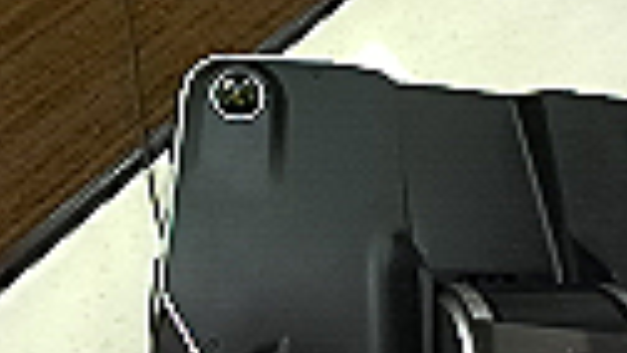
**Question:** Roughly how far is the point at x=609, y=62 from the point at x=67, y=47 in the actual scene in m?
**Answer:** ~1.043 m

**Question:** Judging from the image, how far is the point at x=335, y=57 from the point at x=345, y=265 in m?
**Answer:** About 0.489 m apart.

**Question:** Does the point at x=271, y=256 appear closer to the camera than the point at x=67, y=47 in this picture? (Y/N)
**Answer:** Y

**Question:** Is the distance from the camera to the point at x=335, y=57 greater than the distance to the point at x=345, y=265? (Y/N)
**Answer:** Y

